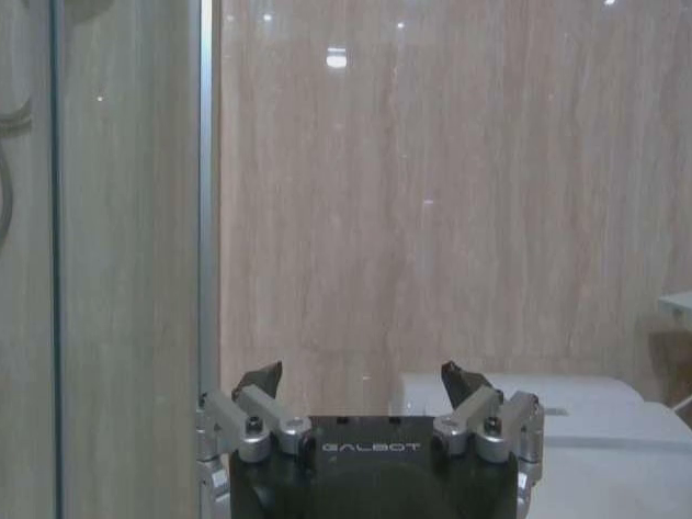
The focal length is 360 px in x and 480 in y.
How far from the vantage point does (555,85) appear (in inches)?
28.50

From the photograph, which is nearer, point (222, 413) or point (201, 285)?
point (222, 413)

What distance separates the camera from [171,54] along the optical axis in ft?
2.271

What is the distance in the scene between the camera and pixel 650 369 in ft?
2.253

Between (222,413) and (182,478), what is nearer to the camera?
(222,413)

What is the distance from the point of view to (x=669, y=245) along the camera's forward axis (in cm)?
69.7

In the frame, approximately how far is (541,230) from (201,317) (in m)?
0.677

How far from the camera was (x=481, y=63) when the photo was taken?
73.4cm

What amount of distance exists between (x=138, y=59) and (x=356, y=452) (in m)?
0.792

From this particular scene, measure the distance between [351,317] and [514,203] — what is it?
14.72 inches

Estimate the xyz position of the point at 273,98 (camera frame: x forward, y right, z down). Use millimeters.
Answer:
(724, -149, -245)

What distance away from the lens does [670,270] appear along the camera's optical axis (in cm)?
69.4

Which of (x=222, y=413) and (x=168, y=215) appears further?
(x=168, y=215)

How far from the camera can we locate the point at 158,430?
2.212ft

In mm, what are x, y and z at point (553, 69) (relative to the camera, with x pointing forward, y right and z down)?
(725, 424, -292)

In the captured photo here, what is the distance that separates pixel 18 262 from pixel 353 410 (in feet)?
2.244

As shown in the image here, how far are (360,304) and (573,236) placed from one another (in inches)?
17.33

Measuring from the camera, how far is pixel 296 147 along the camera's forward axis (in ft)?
2.374

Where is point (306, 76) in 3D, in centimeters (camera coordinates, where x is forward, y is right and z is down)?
(72.9, -8.3, -28.0)

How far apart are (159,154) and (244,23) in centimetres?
26.1

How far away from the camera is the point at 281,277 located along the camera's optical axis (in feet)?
2.336
